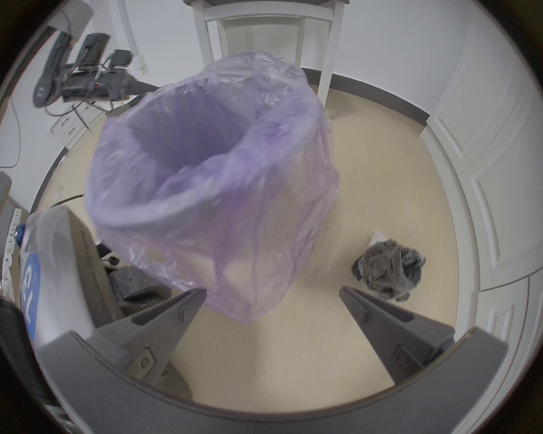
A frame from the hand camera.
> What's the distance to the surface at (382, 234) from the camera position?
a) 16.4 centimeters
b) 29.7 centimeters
b)
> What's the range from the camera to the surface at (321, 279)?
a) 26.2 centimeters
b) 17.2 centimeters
a)
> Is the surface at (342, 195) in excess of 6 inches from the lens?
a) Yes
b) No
a)
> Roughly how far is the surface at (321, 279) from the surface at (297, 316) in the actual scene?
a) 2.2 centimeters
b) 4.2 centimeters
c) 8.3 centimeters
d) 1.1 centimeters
c)
